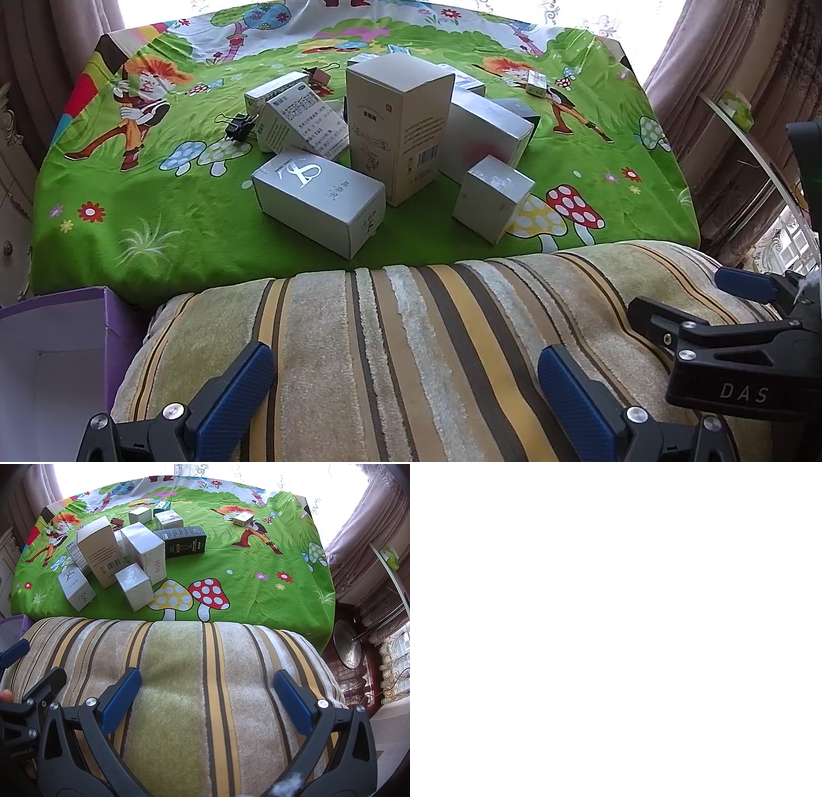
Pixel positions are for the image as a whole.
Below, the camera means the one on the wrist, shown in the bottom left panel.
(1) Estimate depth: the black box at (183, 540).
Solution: About 22.6 centimetres.
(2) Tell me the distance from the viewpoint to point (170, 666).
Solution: About 11.3 centimetres.
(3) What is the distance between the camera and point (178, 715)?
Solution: About 8.6 centimetres.
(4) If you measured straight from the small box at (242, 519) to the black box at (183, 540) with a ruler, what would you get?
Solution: About 20.0 centimetres.
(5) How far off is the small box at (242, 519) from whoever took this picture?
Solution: About 32.2 centimetres.
